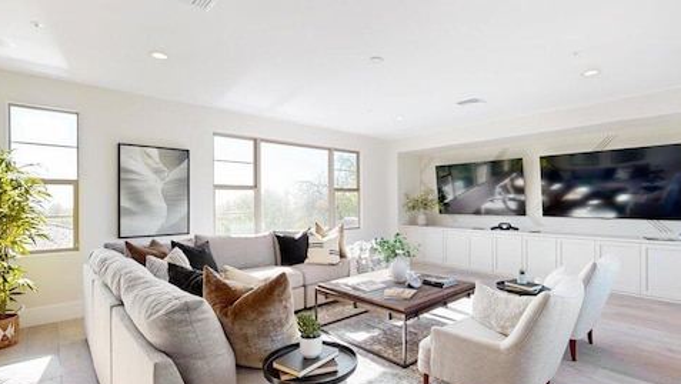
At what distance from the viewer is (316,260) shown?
4.56 metres

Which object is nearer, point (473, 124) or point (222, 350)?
point (222, 350)

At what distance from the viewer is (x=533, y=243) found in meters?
5.33

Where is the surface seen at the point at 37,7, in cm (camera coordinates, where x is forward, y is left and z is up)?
(267, 201, 123)

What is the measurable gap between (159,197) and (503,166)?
210 inches

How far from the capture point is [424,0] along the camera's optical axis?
2.35 m

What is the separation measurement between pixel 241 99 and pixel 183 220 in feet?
5.65

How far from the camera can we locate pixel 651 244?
416 cm

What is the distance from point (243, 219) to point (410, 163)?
3.80 meters

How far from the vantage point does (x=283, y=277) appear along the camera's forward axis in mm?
1740

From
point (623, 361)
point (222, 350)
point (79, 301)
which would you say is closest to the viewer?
point (222, 350)

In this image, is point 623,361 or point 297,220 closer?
point 623,361

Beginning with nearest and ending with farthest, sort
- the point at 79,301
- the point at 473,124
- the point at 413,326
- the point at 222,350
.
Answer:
the point at 222,350 < the point at 413,326 < the point at 79,301 < the point at 473,124

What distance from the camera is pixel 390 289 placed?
10.7 feet

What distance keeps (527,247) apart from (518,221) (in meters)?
0.75

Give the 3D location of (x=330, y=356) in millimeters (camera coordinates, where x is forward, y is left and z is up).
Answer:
(1651, 36, -753)

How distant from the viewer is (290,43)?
3046mm

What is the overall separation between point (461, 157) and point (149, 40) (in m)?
5.57

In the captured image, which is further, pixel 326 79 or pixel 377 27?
pixel 326 79

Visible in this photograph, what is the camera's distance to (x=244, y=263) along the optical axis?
4362mm

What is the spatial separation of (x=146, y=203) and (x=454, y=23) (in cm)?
397

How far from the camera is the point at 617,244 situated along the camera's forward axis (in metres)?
4.45

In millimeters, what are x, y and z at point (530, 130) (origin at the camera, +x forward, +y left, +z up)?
(5126, -2824, 901)
